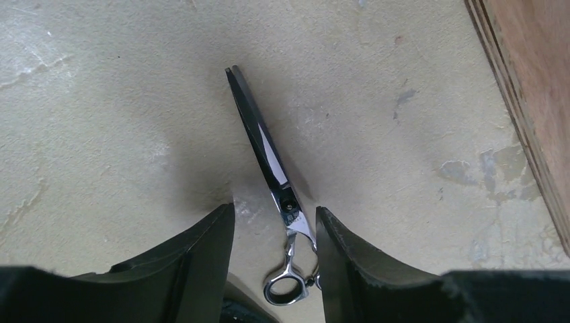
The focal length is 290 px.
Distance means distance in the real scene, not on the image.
I'd like to know the distance between pixel [247, 130] and pixel [446, 267]. A rough figure will do. Don't use digits.
=> One hundred seventy-eight millimetres
I'd like to know the distance between pixel [75, 213] and pixel [349, 291]. A rough figure will do. Don't use digits.
=> One hundred thirty-five millimetres
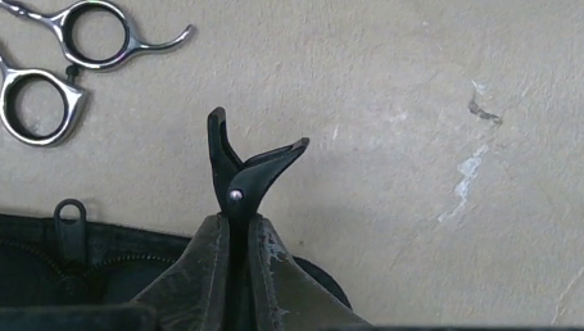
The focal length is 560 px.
I'd like to know the distance between pixel [457, 157] and pixel [524, 127]. A rough figure will do. Don't use digits.
=> Twenty-five millimetres
I'd like to know the distance between pixel [379, 159] and pixel [385, 67]. A rough figure will do. Don't use digits.
=> Thirty-two millimetres
